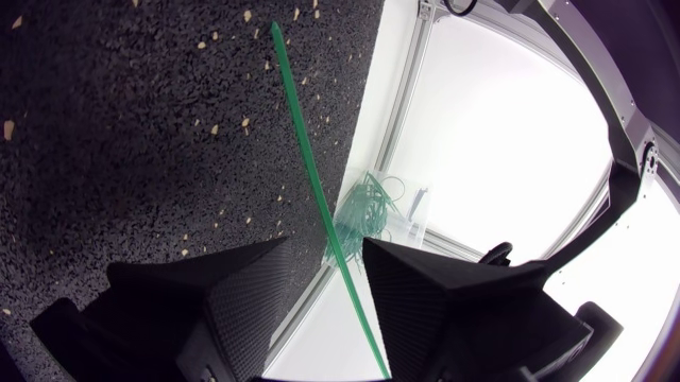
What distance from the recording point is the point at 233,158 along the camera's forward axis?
0.126 metres

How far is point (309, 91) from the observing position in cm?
17.1

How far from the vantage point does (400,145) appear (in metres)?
0.717

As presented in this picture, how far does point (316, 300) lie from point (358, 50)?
0.563m

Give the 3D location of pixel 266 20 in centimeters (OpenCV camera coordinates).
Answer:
(-3.2, -7.9, 9.8)

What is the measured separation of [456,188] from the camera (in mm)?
690

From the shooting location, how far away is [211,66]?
0.085 metres

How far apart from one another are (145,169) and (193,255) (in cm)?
6.8

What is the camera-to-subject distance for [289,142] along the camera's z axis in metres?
0.177

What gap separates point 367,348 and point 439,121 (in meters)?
0.645

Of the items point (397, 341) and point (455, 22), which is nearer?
point (397, 341)

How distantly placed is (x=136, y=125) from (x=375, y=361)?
0.650 m

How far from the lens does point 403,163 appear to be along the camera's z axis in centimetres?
74.1

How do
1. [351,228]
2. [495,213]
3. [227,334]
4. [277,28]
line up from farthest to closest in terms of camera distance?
[495,213], [351,228], [277,28], [227,334]

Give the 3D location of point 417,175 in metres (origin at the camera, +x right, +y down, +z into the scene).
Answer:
(0.278, -0.011, 0.737)

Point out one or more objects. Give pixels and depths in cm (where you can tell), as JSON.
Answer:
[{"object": "bin", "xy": [374, 208], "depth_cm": 48.3}, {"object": "tie", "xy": [310, 170]}]

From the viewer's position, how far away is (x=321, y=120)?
0.211m

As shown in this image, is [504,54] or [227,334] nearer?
[227,334]
